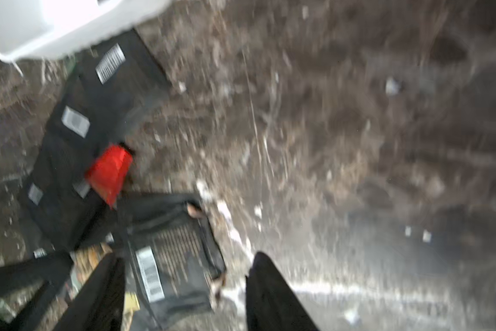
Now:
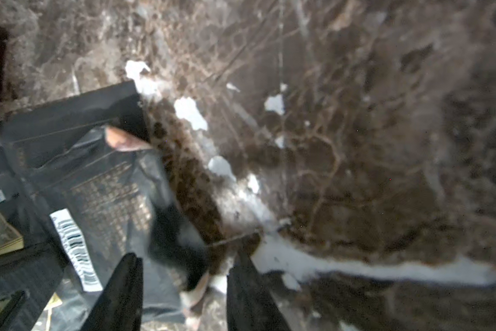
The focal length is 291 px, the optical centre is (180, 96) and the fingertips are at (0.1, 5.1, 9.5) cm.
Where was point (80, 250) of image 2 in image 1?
[152, 275]
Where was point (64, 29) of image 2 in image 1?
[168, 159]
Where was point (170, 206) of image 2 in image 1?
[210, 244]
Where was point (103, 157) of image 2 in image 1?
[180, 220]
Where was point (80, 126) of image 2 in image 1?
[173, 208]
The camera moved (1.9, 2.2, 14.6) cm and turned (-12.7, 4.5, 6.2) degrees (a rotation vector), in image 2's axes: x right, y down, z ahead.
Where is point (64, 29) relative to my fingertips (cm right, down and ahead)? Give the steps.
In image 1: (168, 159)
Lens distortion: small
Corrected for the turn = (168, 159) rotated by (12.7, -4.5, -6.2) degrees = (149, 96)
Disparity in x = 149 - 64 = 85 px
Pixels from centre = 149 - 180 = -31 px
Depth = (focal length * move right - pixels from centre * move ahead) / disparity = (291 * 1.9 - (-31) * 14.6) / 85 = (552.9 - (-452.6)) / 85 = 1005.5 / 85 = 11.8 cm
Right of the camera = (x - centre x) * depth / focal length = (64 - 180) * 11.8 / 291 = -4.7 cm
Down from the camera = (y - centre y) * depth / focal length = (29 - 96) * 11.8 / 291 = -2.7 cm
From the fingertips = (right, down, depth) - fingertips = (-4.7, -2.7, 11.8) - (0.1, 5.1, 9.5) = (-4.8, -7.8, 2.3) cm
Between the fingers? no
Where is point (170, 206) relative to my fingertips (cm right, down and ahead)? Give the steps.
In image 1: (210, 244)
Lens distortion: small, but non-square pixels can throw off triangulation
Depth by eye: about 9.6 cm
Right of the camera: about -0.3 cm
Down from the camera: about 3.4 cm
From the fingertips = (right, down, depth) - fingertips = (-0.3, 3.4, 9.6) - (0.1, 5.1, 9.5) = (-0.4, -1.7, 0.1) cm
Between the fingers? maybe
